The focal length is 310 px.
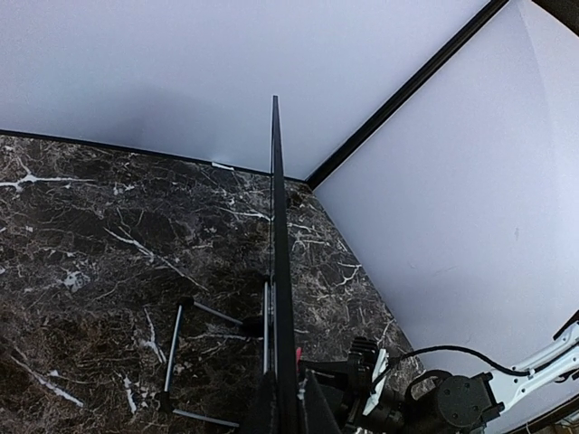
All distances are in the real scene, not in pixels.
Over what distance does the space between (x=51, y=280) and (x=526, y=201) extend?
3.122 ft

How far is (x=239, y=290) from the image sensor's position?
471 mm

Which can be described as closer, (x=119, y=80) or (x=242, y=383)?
(x=242, y=383)

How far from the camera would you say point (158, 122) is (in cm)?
52.5

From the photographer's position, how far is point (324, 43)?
0.560 meters

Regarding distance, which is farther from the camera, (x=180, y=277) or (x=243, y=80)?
(x=243, y=80)

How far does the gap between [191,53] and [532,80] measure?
84.0 centimetres

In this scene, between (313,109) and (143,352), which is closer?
(143,352)

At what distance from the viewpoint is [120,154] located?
1.569ft

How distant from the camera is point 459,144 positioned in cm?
73.6

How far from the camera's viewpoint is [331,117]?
2.582 feet

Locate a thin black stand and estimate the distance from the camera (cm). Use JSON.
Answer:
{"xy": [284, 298], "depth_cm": 10.8}

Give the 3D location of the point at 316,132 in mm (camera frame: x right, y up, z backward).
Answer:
(93, 231, -811)

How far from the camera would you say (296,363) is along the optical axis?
0.088 m

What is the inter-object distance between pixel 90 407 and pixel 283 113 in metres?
0.654

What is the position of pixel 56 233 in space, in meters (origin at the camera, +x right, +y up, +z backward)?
(-0.276, -0.019, -0.312)

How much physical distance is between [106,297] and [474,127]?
2.929 ft

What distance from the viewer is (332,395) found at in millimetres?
296
